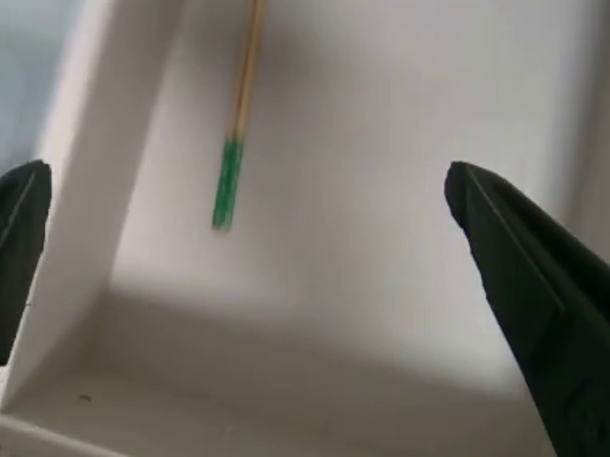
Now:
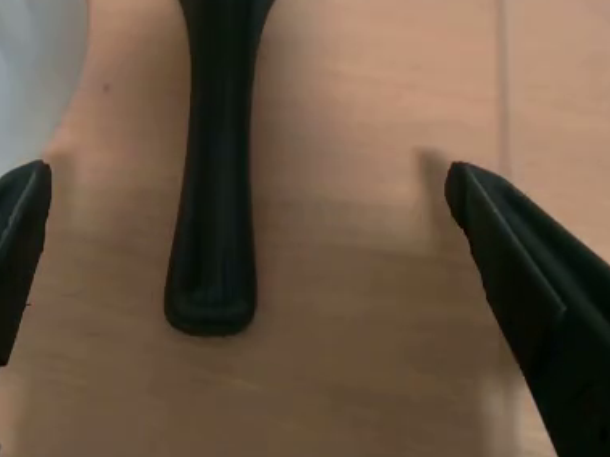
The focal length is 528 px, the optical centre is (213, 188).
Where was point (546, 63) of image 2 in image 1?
out of view
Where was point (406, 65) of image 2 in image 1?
out of view
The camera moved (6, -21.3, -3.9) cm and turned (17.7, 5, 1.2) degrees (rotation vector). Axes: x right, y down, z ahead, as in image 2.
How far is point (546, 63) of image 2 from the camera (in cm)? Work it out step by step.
Same point in image 1: out of view, so can't triangulate
Estimated depth ≈ 16.4 cm
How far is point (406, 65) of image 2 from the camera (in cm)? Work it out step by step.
Same point in image 1: out of view, so can't triangulate
Estimated depth ≈ 16.5 cm
